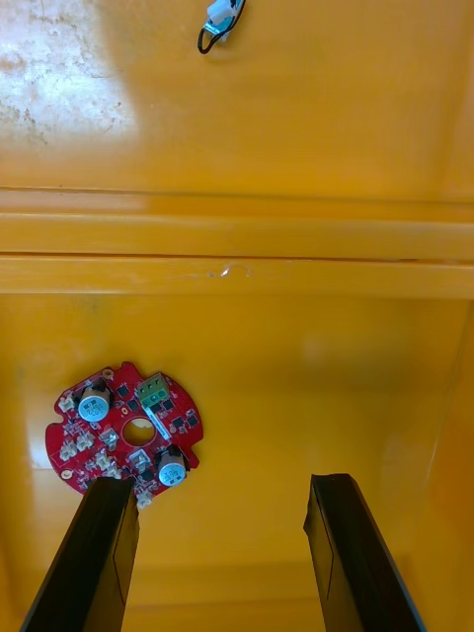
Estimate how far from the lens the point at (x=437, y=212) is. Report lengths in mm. 186 mm.
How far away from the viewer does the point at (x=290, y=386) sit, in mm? 242 mm.
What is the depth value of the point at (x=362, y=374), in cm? 24.3 cm.
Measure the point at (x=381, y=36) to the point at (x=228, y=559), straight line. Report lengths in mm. 343 mm.
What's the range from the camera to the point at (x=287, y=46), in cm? 18.3 cm.
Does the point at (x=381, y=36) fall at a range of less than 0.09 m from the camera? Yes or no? No.
